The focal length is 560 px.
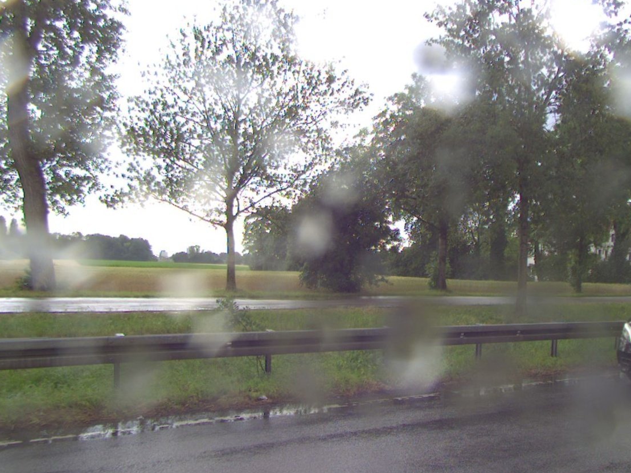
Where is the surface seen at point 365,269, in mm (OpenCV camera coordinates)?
(2596, 1674, 29083)

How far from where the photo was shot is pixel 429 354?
10.4 m

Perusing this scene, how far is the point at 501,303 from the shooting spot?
76.3 ft

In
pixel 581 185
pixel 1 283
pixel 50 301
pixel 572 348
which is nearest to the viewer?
pixel 572 348

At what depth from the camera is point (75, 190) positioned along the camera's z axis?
2304 cm

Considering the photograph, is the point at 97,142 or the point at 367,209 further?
the point at 367,209

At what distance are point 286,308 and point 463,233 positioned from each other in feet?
187

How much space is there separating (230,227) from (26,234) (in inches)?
333

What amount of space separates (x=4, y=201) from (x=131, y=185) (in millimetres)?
4861

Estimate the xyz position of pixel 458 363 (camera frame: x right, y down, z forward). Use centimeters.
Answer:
(235, 200, 903)

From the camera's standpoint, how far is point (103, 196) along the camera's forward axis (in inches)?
862

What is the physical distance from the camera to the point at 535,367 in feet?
29.2

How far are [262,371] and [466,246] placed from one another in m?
72.7

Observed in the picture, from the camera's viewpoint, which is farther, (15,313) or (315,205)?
(315,205)

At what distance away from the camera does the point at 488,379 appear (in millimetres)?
8529

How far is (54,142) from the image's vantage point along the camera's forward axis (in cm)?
2062

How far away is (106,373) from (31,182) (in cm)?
1643

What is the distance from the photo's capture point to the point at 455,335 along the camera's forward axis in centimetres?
890

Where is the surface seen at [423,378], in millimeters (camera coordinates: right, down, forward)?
(1563, 1970, 7913)

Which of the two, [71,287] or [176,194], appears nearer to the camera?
[71,287]

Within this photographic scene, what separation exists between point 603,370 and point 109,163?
67.3 ft

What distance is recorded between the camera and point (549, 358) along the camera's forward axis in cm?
972

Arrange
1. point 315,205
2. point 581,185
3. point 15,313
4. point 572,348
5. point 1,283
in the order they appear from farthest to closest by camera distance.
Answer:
point 315,205
point 1,283
point 581,185
point 15,313
point 572,348
